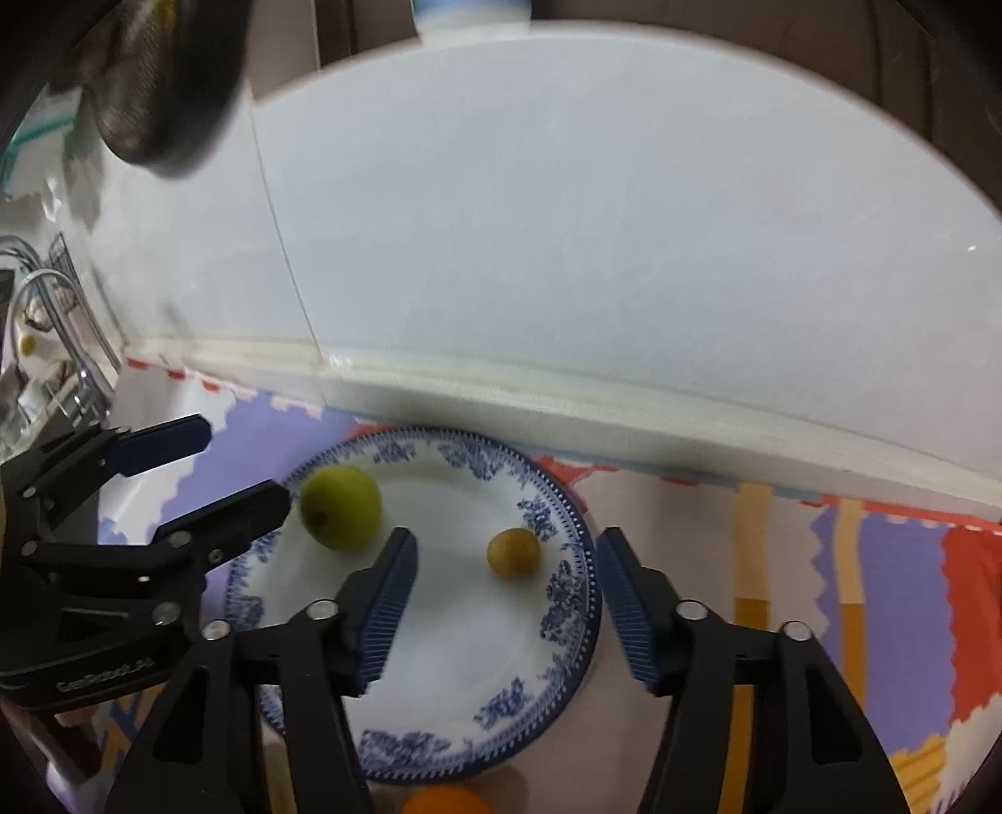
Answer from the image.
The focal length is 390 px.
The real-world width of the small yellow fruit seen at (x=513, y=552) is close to 27 mm.
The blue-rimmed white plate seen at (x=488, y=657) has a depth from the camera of 167 mm.
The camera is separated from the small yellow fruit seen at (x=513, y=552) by 187 mm.
